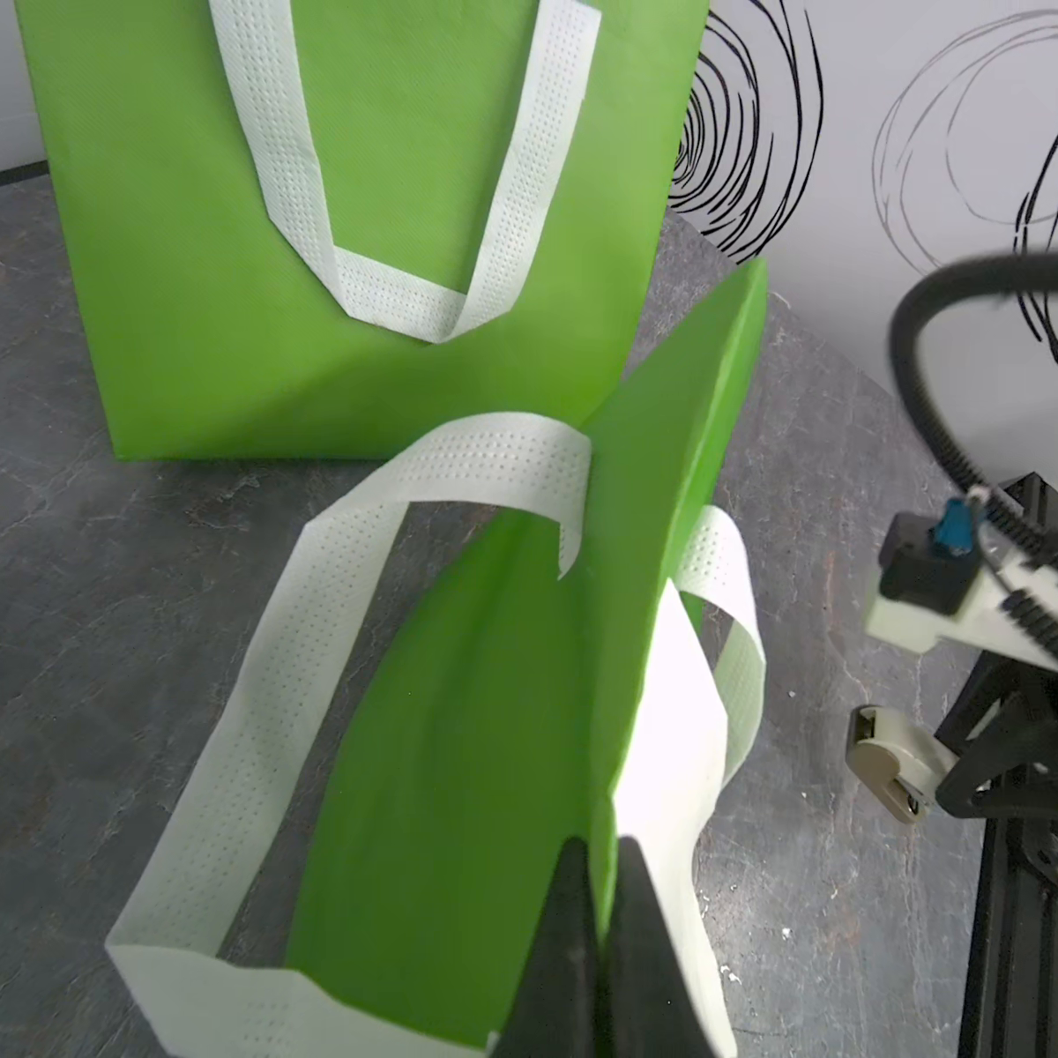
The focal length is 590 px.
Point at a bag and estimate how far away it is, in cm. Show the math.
Location: (476, 229)
Edge pixels: (63, 229), (659, 229)
Span in the image = 659 - 63 = 596 px
True span ≈ 23.8 cm
Depth = focal length × true span / span in the image = 590 × 23.8 / 596 = 23.6 cm
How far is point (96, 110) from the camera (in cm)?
20.3
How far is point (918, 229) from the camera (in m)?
0.562
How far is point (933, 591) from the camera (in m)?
0.236
